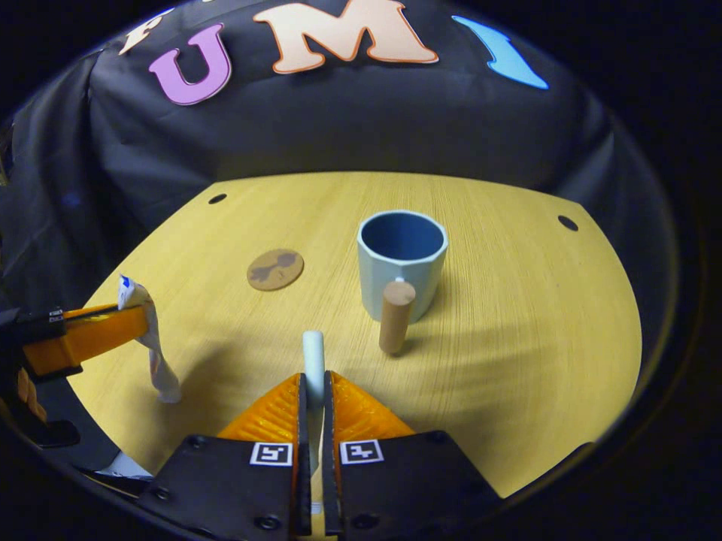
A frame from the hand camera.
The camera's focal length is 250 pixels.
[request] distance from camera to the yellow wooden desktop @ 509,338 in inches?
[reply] Depth: 8.5 inches.
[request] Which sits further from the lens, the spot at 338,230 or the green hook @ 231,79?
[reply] I can't tell, because I don't see any green hook.
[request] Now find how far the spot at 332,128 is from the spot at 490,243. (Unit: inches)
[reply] Close to 17.4 inches.
